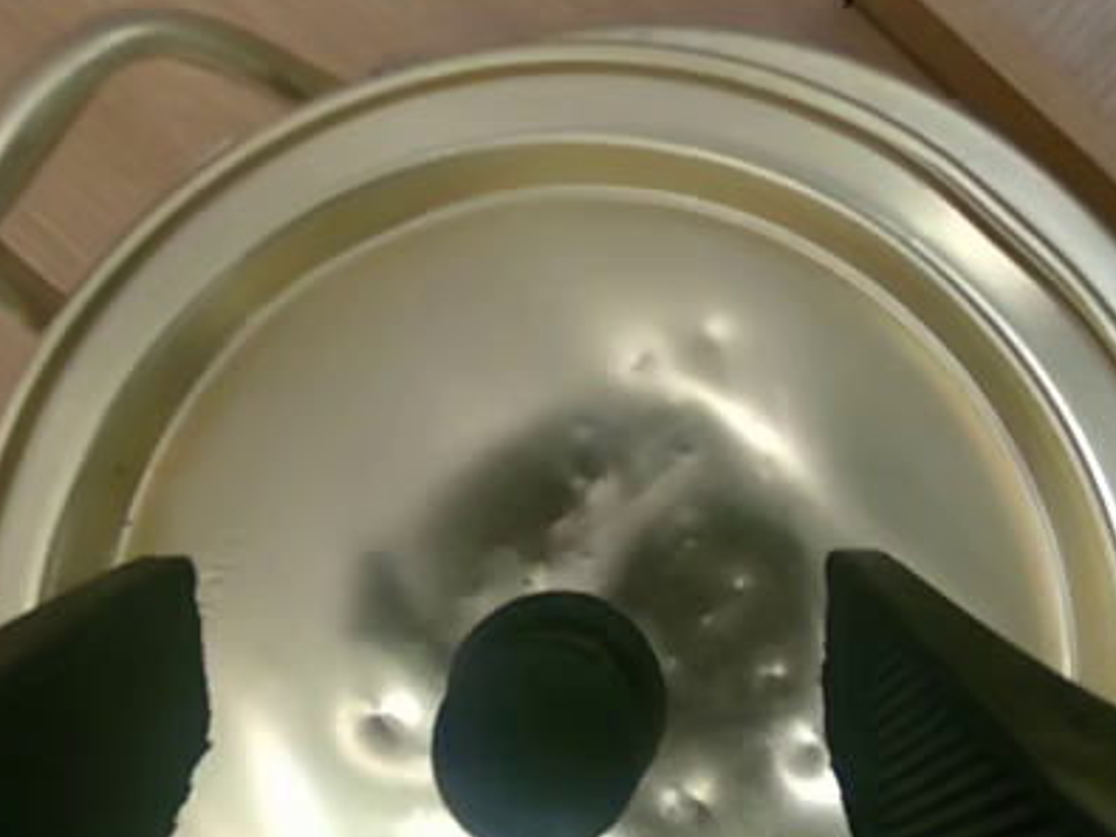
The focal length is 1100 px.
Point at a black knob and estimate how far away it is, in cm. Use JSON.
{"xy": [543, 722], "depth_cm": 11.9}
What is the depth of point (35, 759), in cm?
8.4
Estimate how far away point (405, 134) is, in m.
0.152
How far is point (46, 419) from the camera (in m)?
0.151
